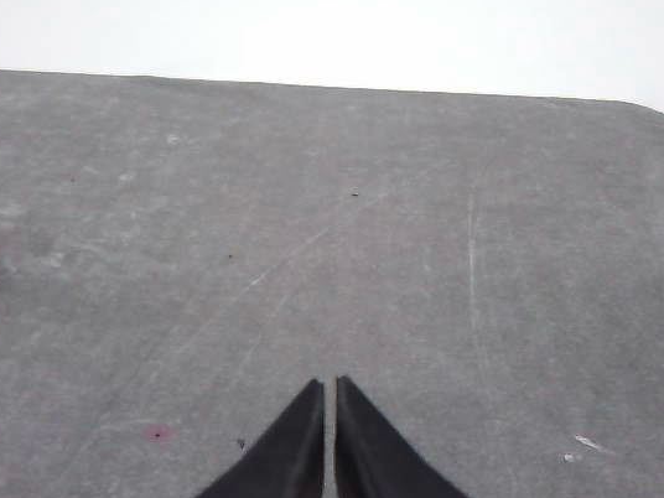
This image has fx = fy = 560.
1. Camera-to-spot at pixel [243, 434] range? (Unit: millimeters) Just the number.
248
2. From where this photo was taken, how far away is the spot at pixel [250, 66]? (Unit: millimeters) Just the number.
680
3. I wonder if the spot at pixel [103, 172] is further away from the camera than the spot at pixel [104, 280].
yep
